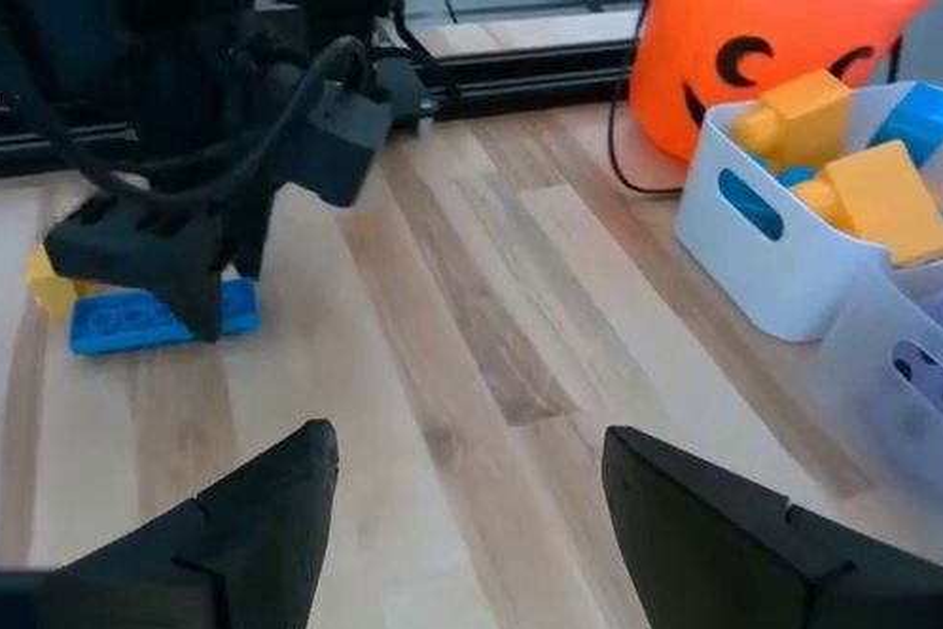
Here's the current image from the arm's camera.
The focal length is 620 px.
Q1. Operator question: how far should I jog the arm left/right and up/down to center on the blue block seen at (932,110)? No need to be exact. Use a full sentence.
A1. The end effector points straight at the blue block seen at (932,110) after shifting 29 centimeters right and 6 centimeters up.

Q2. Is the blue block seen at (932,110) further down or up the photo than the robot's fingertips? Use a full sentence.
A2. The blue block seen at (932,110) is further up in the photo.

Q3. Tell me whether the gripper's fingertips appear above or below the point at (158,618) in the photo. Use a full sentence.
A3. In the photo, the gripper's fingertips are above the point at (158,618).

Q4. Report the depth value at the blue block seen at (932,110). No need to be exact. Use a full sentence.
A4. The estimated depth of the blue block seen at (932,110) from the camera is 36 centimeters.

